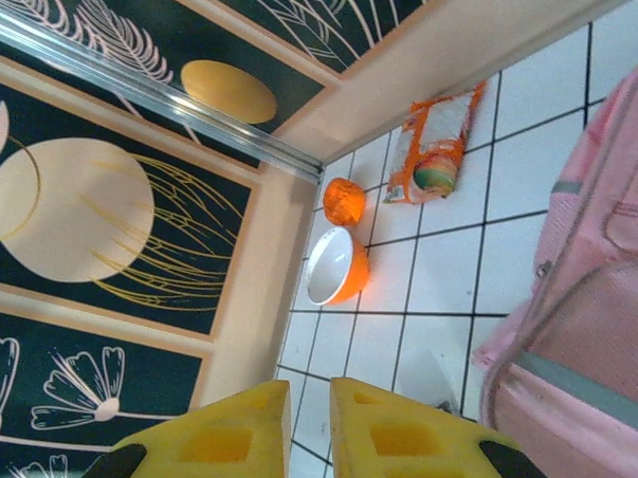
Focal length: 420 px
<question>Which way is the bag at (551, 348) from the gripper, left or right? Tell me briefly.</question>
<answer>Measured against the claw, the bag at (551, 348) lies right.</answer>
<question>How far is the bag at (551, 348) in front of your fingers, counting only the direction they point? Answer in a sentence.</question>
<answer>Looking down the gripper's axis, the fingertips are behind the bag at (551, 348) by 138 millimeters.</answer>
